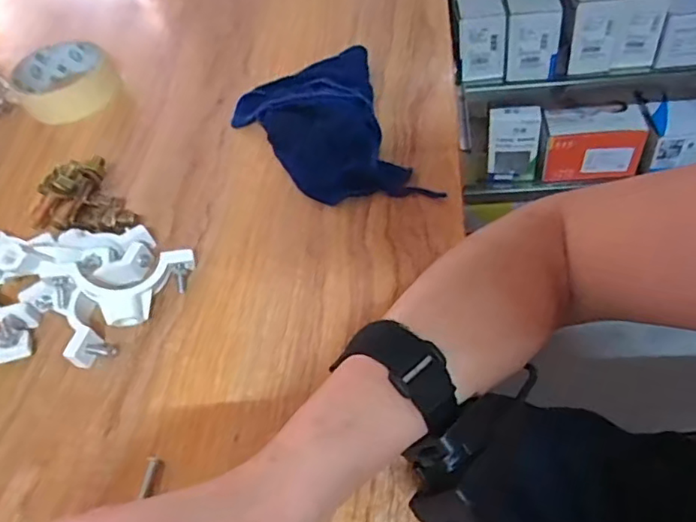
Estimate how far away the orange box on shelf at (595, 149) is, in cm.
97.8
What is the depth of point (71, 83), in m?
0.508
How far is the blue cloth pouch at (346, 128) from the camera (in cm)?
44.0
